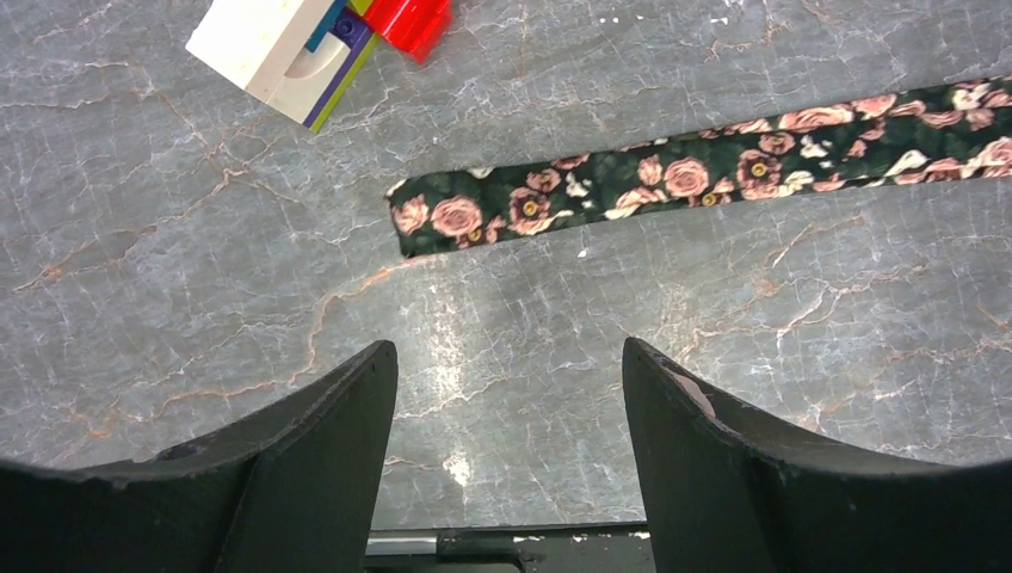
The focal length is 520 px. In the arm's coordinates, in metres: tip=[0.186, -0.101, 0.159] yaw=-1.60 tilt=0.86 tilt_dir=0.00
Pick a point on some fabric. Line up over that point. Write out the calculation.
Fabric: at (929, 134)
Where the gripper would land: (517, 315)
Error right in the picture ≈ 0.226 m
Error up in the picture ≈ 0.099 m
Picture right, in the arm's axes = (cos(yaw), sin(yaw)) = (cos(-1.60), sin(-1.60)) = (-0.029, -1.000)
Picture up, in the arm's axes = (-sin(yaw), cos(yaw)) = (1.000, -0.029)
Move = error right · picture right + error up · picture up = 0.226 · (-0.029, -1.000) + 0.099 · (1.000, -0.029) = (0.092, -0.229) m
New position = tip + move = (0.186, -0.101) + (0.092, -0.229) = (0.278, -0.330) m
Length of the move = √(0.092² + (-0.229)²) = 0.247 m
Lined up before the move (within 0.02 m)? 0.247 ≥ 0.02, so no
